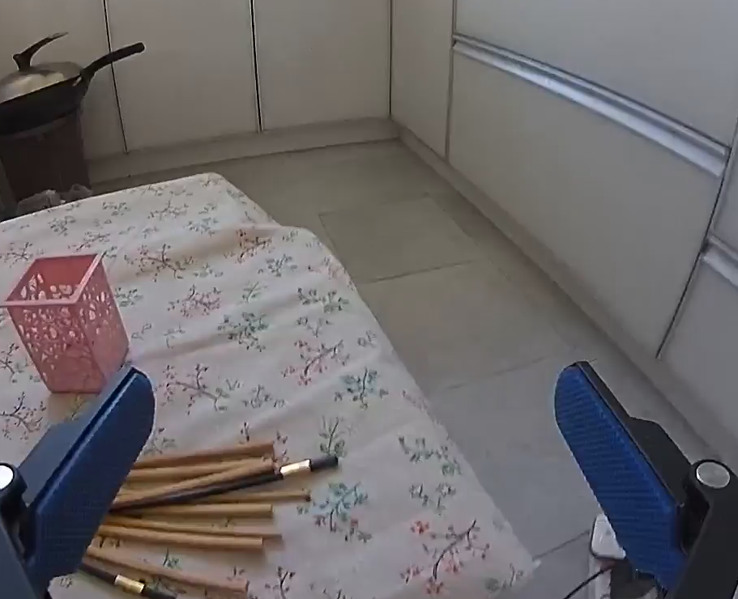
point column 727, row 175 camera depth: 46.3cm.
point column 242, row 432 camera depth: 36.2cm.
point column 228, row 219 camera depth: 59.6cm.
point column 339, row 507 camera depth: 31.6cm.
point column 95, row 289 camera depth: 36.1cm.
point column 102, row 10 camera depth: 100.5cm.
